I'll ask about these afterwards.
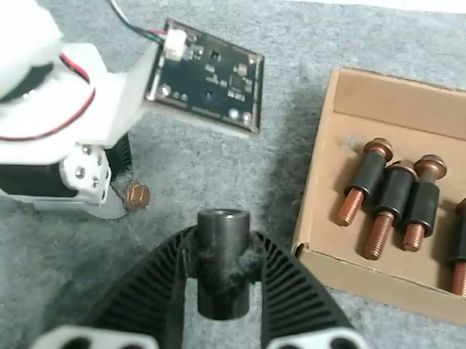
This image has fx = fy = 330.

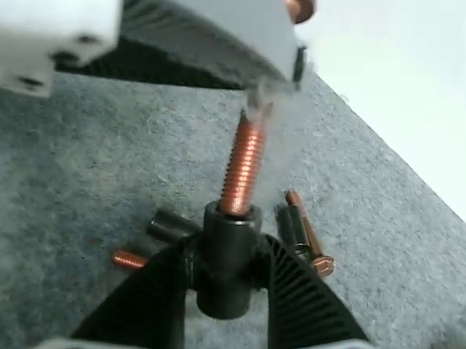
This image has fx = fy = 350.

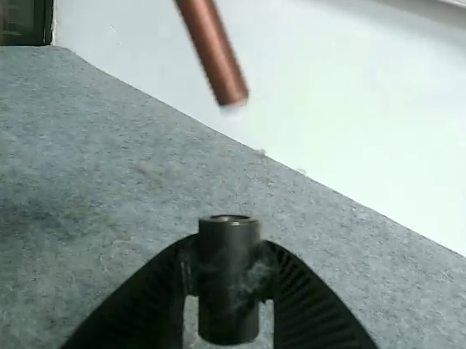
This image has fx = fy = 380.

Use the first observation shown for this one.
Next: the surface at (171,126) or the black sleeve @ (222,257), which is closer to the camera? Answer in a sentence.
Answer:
In the comparison between the surface at (171,126) and the black sleeve @ (222,257), the closer to the camera is the black sleeve @ (222,257).
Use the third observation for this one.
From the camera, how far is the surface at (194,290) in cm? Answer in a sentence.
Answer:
The scene depth at the surface at (194,290) is 11.1 centimetres.
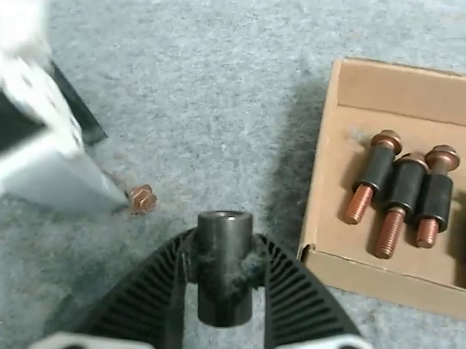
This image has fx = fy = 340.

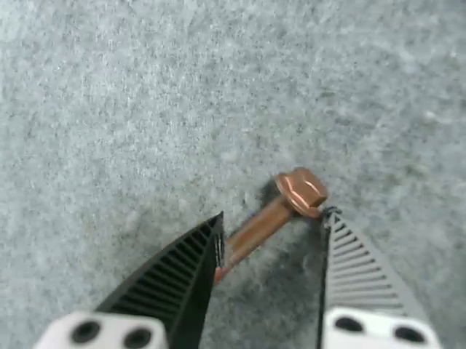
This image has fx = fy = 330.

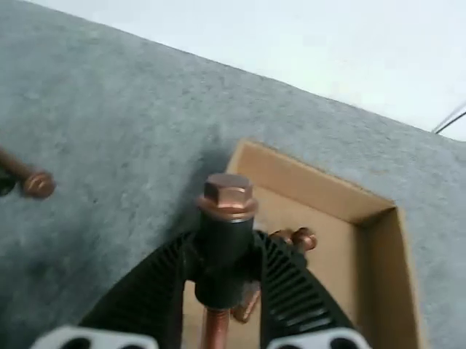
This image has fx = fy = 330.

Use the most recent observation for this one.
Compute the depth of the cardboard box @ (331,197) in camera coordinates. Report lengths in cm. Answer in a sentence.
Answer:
Along the camera's viewing axis, the cardboard box @ (331,197) is 30.0 centimetres out.
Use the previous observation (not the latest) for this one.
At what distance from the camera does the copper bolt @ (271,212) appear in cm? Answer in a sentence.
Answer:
Measured from the camera, the copper bolt @ (271,212) is 12.0 centimetres away.
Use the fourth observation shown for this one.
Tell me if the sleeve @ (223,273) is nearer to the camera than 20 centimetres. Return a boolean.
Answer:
true
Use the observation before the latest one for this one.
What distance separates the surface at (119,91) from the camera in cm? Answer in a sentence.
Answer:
Seen from the camera, the surface at (119,91) lies at a depth of 14.8 centimetres.
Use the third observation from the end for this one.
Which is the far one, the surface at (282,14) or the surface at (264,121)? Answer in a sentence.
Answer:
Of the surface at (282,14) and the surface at (264,121), the one with the larger depth is the surface at (282,14).
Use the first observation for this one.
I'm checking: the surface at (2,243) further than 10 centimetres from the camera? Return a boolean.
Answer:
true
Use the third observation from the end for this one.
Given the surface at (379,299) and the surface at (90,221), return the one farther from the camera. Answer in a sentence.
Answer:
Checking the surface at (379,299) against the surface at (90,221), the farther from the camera turns out to be the surface at (90,221).
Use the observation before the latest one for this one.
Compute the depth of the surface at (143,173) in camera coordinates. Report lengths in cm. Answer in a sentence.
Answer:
The surface at (143,173) appears at a camera distance of 14.4 centimetres.
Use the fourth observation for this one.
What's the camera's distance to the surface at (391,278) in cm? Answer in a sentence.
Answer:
Measured from the camera, the surface at (391,278) is 15.3 centimetres away.
